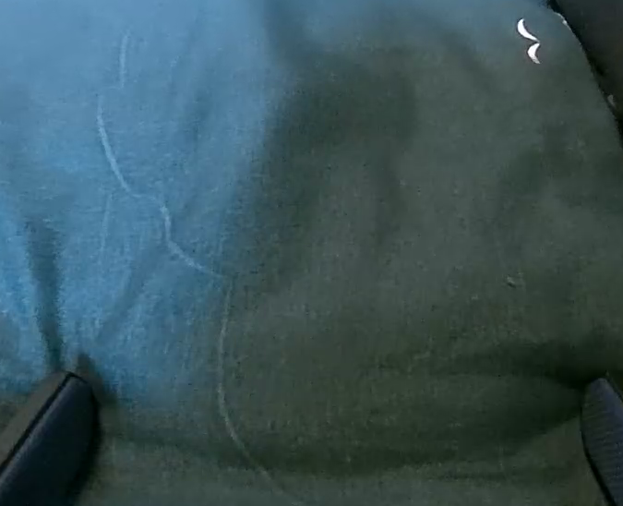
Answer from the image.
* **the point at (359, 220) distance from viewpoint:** 114 mm
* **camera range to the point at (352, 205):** 116 mm
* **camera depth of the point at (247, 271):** 108 mm
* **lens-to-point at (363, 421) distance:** 95 mm
